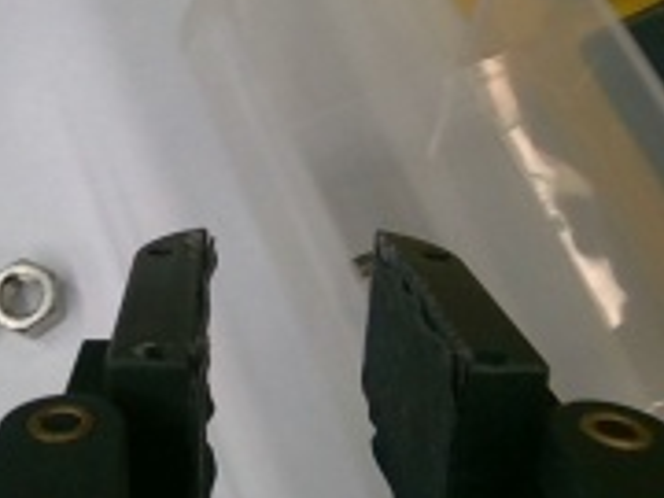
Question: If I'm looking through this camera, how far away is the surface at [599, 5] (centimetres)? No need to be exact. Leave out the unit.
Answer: 17

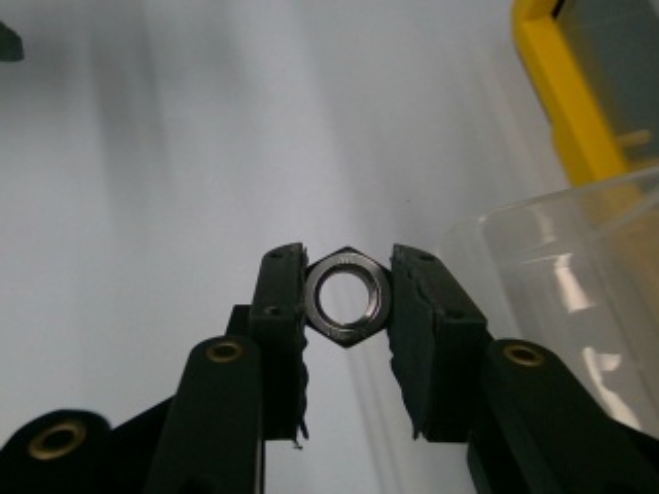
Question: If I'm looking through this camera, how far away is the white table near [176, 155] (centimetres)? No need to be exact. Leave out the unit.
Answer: 27

